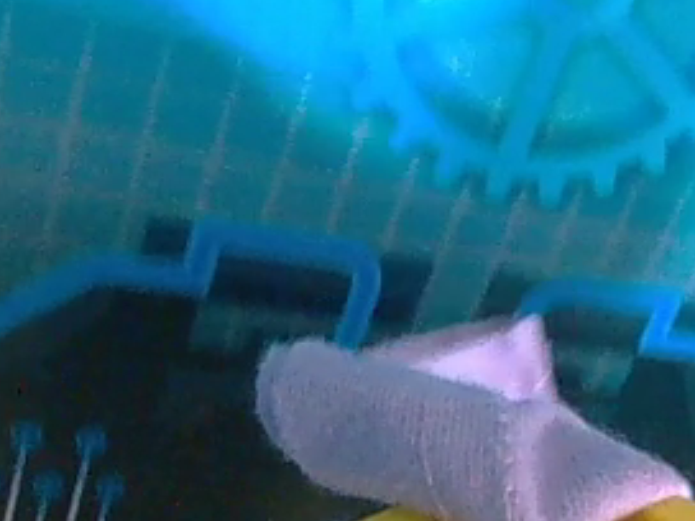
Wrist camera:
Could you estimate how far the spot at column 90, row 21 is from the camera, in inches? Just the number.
20.3
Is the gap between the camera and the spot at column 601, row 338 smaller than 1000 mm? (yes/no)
Yes
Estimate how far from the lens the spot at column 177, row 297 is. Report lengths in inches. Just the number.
24.3
